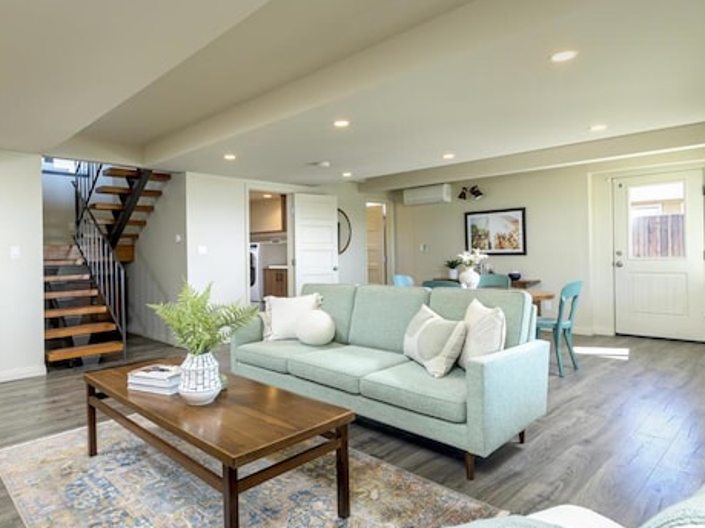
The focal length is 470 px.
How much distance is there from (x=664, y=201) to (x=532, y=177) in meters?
1.56

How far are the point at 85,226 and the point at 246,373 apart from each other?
375 centimetres

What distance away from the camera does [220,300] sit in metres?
5.83

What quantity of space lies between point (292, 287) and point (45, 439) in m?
3.99

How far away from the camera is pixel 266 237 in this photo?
8.86 m

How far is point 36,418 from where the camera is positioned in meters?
3.18

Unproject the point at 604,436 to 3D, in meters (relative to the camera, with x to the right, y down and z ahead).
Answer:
(1.53, 1.06, 3.04)

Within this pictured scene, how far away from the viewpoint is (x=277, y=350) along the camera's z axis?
346 cm

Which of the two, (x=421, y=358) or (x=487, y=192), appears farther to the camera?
(x=487, y=192)

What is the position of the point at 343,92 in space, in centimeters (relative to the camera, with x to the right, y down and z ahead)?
(-7, -114, 312)

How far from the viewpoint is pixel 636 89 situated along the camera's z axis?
325cm

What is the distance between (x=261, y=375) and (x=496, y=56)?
2.63m

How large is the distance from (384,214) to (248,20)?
236 inches

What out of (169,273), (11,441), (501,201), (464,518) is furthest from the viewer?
(501,201)

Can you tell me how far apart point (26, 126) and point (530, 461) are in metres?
4.26

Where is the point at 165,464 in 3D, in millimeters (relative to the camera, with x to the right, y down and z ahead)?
(-1030, 1098, 2473)

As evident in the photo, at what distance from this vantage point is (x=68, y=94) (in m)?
2.87

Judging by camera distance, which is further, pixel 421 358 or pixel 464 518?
pixel 421 358

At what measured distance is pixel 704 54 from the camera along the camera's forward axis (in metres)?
2.69

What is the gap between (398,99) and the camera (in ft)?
10.5

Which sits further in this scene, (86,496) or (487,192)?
(487,192)

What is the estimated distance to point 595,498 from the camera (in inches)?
90.0

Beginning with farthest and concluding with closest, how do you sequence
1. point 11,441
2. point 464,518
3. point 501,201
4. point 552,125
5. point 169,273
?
point 501,201, point 169,273, point 552,125, point 11,441, point 464,518
